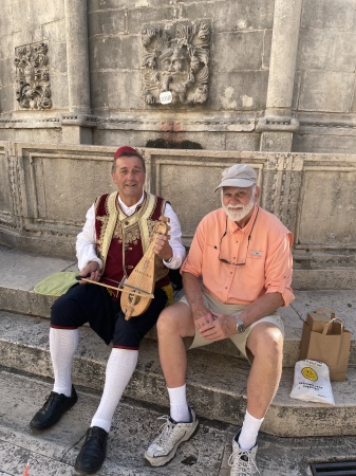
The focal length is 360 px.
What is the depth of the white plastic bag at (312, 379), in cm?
233.0
